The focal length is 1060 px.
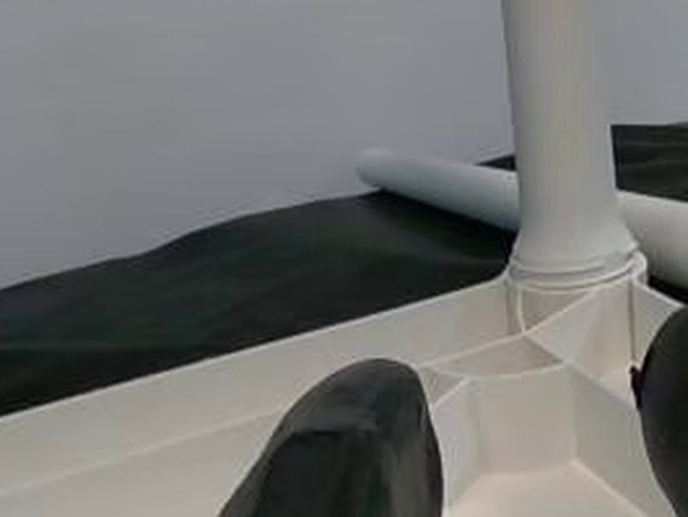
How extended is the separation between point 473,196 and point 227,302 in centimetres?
16.1

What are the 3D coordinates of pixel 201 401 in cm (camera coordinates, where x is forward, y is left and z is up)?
(36.9, 4.8, -4.9)

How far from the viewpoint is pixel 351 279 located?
550mm

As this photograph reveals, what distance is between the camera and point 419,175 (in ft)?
2.244

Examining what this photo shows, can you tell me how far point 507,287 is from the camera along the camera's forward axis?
41.2 cm

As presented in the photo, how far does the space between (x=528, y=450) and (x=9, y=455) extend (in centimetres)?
17.2

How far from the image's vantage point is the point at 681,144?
0.692 m

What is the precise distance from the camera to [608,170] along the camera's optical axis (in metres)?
0.404

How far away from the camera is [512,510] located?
1.055 feet

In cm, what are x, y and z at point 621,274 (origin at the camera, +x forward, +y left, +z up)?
(39.9, -10.9, -0.6)

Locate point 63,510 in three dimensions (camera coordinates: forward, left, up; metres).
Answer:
(0.320, 0.082, -0.075)

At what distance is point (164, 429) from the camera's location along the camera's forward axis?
0.365 m

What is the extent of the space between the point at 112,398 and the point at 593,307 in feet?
0.577

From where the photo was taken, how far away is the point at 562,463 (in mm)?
341

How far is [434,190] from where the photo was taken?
65.9 centimetres
